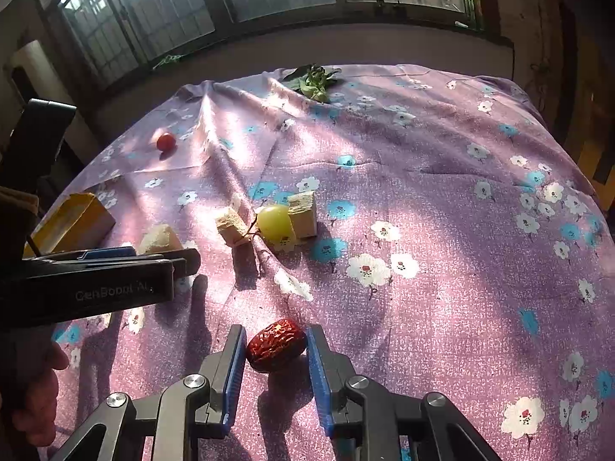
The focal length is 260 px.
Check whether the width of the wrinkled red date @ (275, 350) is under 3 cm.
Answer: yep
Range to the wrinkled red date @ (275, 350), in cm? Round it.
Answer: 11
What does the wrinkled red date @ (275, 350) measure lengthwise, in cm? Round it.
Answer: 3
